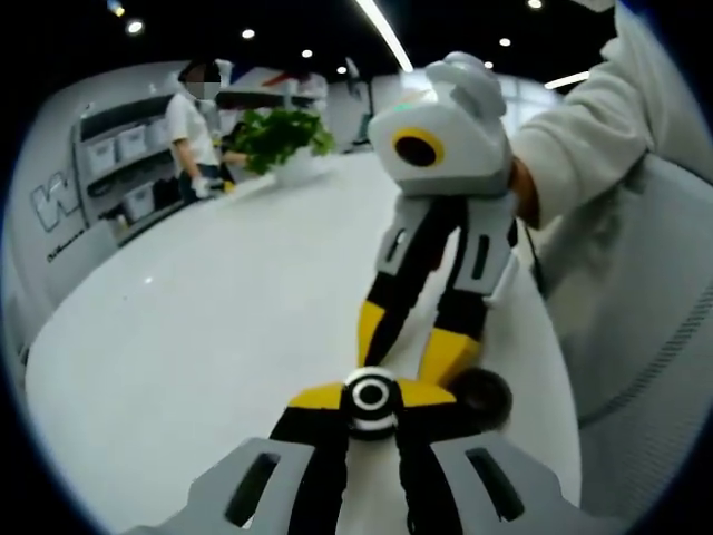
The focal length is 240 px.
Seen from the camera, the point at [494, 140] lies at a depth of 9.5 cm.
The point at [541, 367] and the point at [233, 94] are 309.1 cm apart.
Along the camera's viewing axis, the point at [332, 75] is 385.9 cm out.
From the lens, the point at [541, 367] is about 13.2 cm away.
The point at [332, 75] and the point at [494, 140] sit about 579.6 cm from each other.
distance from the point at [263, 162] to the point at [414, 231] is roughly 72.0 cm
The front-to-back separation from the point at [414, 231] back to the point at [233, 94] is 161.4 cm.
